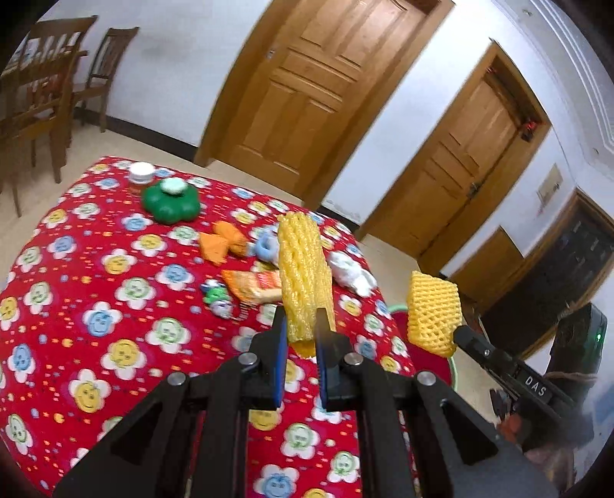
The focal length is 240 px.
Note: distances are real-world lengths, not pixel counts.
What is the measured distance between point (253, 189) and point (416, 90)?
133.1 centimetres

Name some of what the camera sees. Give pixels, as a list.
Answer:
- table [96, 268]

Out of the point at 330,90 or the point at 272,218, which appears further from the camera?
the point at 330,90

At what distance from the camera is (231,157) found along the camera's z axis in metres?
1.678

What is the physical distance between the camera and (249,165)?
5.629ft

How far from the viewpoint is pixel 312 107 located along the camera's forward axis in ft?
4.700

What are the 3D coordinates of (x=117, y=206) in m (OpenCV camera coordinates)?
(-0.267, -0.067, 0.253)

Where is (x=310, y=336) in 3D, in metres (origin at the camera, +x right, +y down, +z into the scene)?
(0.003, 0.038, 0.102)

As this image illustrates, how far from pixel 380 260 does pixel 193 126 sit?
1740 mm

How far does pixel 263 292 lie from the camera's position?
26.5cm

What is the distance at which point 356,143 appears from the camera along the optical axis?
1.382 meters

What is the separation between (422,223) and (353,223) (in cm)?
75.7

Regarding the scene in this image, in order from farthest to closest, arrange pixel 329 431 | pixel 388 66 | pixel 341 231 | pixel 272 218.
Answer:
1. pixel 388 66
2. pixel 341 231
3. pixel 272 218
4. pixel 329 431

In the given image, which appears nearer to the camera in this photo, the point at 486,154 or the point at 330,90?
the point at 330,90

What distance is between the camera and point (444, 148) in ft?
5.011

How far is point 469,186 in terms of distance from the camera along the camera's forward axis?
172.0 cm

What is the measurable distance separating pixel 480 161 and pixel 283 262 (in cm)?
228.2

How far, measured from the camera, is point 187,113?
1.283 meters
